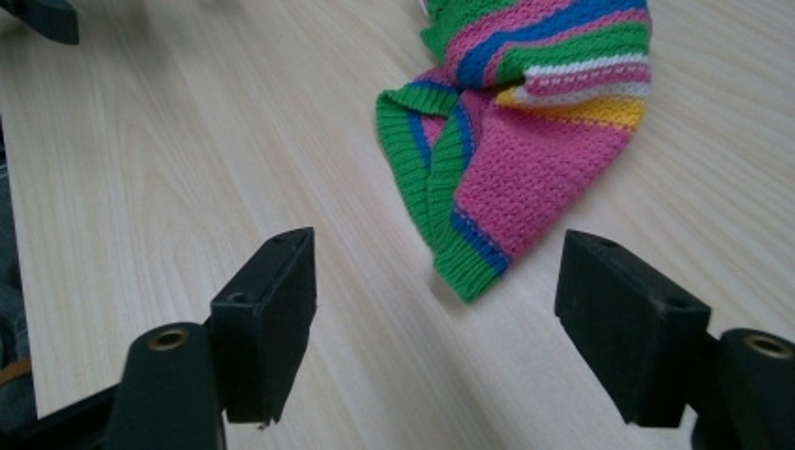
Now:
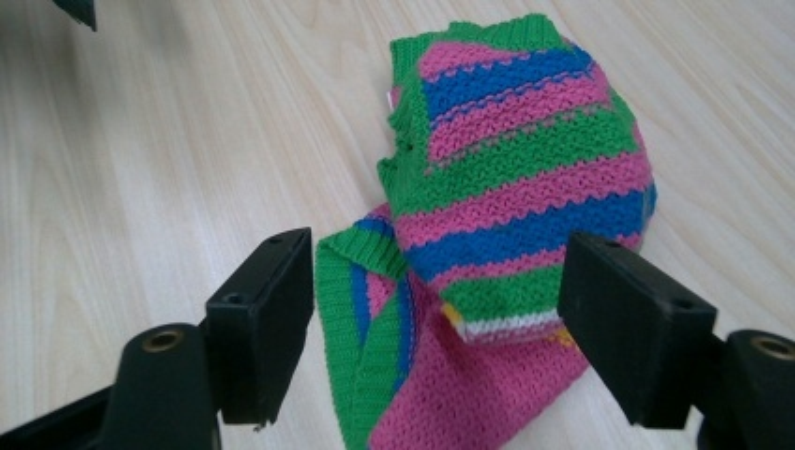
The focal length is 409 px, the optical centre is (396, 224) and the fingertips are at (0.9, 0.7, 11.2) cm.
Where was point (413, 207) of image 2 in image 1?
[463, 22]
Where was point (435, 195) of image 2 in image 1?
[480, 2]
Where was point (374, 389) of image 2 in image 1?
[445, 188]
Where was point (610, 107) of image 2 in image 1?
out of view
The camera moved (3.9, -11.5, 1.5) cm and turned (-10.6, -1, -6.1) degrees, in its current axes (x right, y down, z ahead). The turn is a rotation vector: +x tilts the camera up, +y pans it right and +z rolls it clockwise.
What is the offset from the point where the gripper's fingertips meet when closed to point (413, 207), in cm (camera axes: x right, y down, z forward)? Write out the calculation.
In image 1: (463, 22)
Lens distortion: small
Without the rotation = (463, 22) rotated by (10.6, 1, 6.1) degrees = (507, -74)
Parallax in y = -74 − 207 = -281 px
Pixels from centre = -74 − 224 = -298 px
Depth = (focal length × move down − pixels from centre × move ahead) / parallax = (409 × (-11.5) − (-298) × 1.5) / (-281) = (-4703.5 − (-447)) / (-281) = -4256.5 / (-281) = 15.1 cm
Right of the camera = (x − centre x) × depth / focal length = (413 − 396) × 15.1 / 409 = 0.6 cm
Down from the camera = (y − centre y) × depth / focal length = (207 − 224) × 15.1 / 409 = -0.6 cm
Offset = (right, down, depth) − fingertips = (0.6, -0.6, 15.1) − (0.9, 0.7, 11.2) = (-0.3, -1.3, 3.9) cm
Would closing now pinch that exact spot? no
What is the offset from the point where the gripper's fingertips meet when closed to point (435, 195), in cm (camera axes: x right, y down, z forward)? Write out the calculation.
In image 1: (480, 2)
Lens distortion: small
Without the rotation = (480, 2) rotated by (10.6, 1, 6.1) degrees = (530, -97)
Parallax in y = -97 − 195 = -292 px
Pixels from centre = -97 − 224 = -321 px
Depth = (focal length × move down − pixels from centre × move ahead) / parallax = (409 × (-11.5) − (-321) × 1.5) / (-292) = (-4703.5 − (-481.5)) / (-292) = -4222 / (-292) = 14.5 cm
Right of the camera = (x − centre x) × depth / focal length = (435 − 396) × 14.5 / 409 = 1.4 cm
Down from the camera = (y − centre y) × depth / focal length = (195 − 224) × 14.5 / 409 = -1.0 cm
Offset = (right, down, depth) − fingertips = (1.4, -1.0, 14.5) − (0.9, 0.7, 11.2) = (0.5, -1.7, 3.3) cm
Would closing now pinch that exact spot? no
